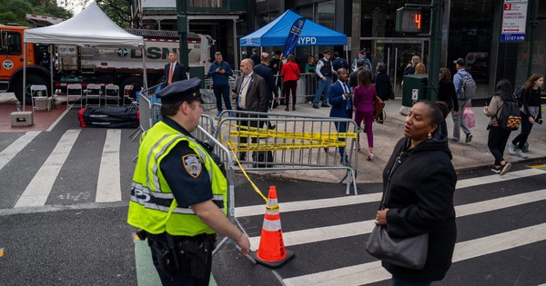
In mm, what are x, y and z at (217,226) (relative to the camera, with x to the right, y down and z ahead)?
(-310, 472, 2771)

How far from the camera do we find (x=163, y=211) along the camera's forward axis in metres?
2.84

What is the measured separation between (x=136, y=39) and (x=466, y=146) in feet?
30.3

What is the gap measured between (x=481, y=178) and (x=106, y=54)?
14.2m

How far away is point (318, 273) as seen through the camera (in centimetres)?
492

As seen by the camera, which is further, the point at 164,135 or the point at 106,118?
the point at 106,118

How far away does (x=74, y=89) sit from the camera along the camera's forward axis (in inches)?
715

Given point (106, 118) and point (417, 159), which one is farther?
point (106, 118)

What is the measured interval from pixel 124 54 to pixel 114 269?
14.8 metres

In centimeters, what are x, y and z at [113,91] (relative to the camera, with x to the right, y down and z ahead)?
(-617, -200, 1898)

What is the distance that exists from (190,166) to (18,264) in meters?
3.32

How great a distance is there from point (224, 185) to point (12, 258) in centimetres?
339

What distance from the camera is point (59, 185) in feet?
25.6

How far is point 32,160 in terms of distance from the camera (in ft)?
31.0

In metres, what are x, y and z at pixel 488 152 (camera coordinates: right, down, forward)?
(4.59, 0.21, 10.49)

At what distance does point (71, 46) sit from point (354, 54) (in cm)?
1040

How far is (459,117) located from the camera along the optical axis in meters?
11.3

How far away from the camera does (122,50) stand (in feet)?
60.2

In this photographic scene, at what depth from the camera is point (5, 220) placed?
6.27 m

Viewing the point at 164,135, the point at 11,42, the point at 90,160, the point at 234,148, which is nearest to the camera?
the point at 164,135

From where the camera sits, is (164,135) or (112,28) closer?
(164,135)

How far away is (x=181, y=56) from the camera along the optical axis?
1050 centimetres

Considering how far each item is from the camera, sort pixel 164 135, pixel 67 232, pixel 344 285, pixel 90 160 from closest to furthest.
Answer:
pixel 164 135 < pixel 344 285 < pixel 67 232 < pixel 90 160
